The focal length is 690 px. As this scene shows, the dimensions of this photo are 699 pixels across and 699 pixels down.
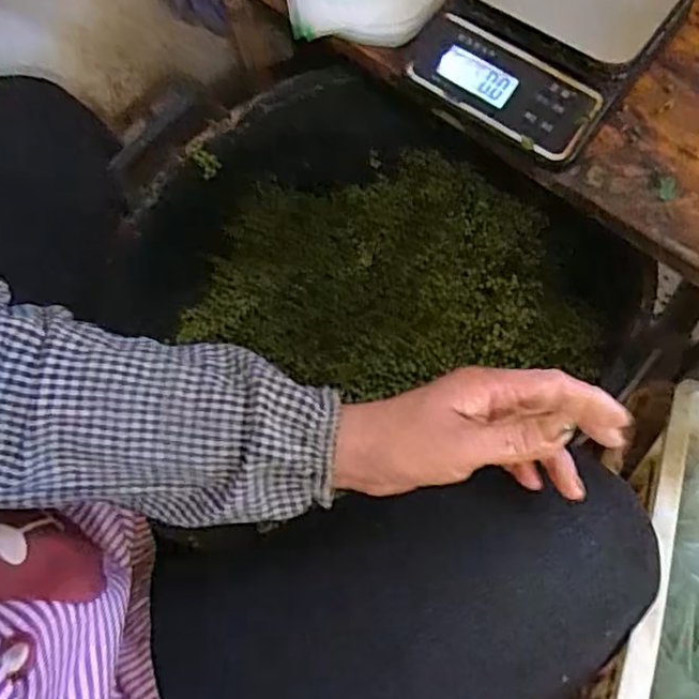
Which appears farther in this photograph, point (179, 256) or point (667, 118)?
point (179, 256)

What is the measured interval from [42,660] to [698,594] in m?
0.381

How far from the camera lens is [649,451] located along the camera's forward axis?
0.564 meters

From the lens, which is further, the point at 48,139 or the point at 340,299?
the point at 340,299

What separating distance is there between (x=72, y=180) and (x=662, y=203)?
1.584ft

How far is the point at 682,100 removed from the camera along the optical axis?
0.500 m

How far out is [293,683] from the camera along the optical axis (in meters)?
0.381

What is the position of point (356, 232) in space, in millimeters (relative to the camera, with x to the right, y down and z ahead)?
(11, -126, 722)

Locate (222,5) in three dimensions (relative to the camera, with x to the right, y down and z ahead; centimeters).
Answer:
(-10.9, -30.5, 60.1)

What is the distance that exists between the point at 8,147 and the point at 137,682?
16.79 inches

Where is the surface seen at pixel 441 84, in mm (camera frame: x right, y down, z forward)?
(70, -200, 494)

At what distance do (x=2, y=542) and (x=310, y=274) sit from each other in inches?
16.18

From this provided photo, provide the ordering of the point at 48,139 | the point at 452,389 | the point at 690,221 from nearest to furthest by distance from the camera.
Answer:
1. the point at 452,389
2. the point at 690,221
3. the point at 48,139

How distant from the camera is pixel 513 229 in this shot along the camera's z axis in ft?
2.265

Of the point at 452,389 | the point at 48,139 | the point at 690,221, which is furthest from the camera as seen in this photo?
the point at 48,139

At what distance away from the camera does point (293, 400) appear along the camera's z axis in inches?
13.46

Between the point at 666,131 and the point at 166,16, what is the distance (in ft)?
1.597

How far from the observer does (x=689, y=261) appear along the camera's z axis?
1.474 ft

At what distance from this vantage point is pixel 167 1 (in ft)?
2.184

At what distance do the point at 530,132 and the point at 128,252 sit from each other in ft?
1.398

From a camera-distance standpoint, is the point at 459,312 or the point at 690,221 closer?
the point at 690,221

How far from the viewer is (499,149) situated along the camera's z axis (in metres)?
0.494

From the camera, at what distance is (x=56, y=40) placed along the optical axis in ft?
2.092
